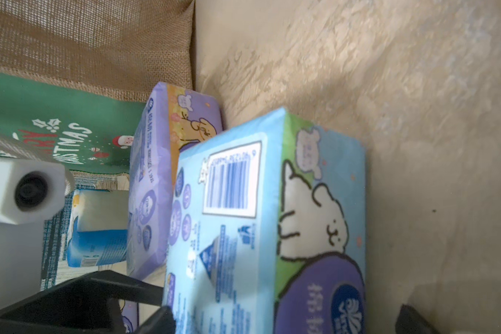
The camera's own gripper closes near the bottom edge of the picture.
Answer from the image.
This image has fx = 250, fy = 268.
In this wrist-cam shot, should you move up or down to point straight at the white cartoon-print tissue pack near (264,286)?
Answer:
Up
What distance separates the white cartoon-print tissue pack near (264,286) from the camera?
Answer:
About 7.9 cm
